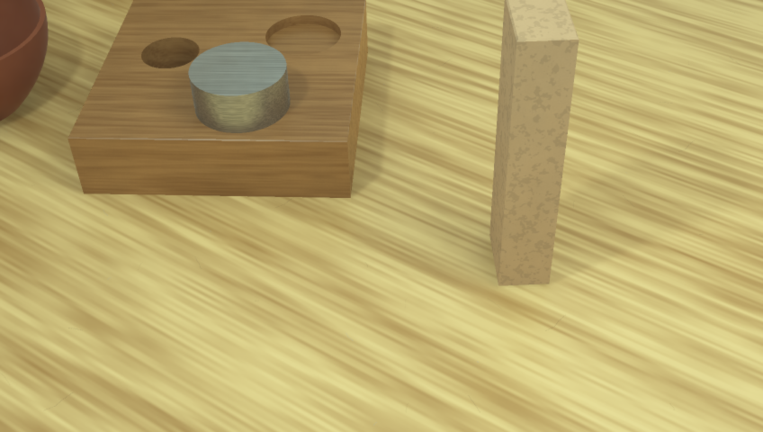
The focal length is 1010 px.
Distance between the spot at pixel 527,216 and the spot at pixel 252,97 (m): 0.16 metres
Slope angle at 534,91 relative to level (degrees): 90 deg
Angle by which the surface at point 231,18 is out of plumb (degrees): 90 deg
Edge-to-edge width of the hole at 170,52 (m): 0.04 metres
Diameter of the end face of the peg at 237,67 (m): 0.05 metres
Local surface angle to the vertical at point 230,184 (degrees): 0 deg
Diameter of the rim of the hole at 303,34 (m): 0.05 metres
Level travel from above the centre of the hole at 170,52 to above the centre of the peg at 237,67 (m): 0.08 metres
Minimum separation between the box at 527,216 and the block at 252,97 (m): 0.08 metres
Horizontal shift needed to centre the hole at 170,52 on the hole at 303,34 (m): 0.08 metres
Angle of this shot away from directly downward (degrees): 49 deg
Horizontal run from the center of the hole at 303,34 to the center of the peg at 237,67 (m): 0.08 metres
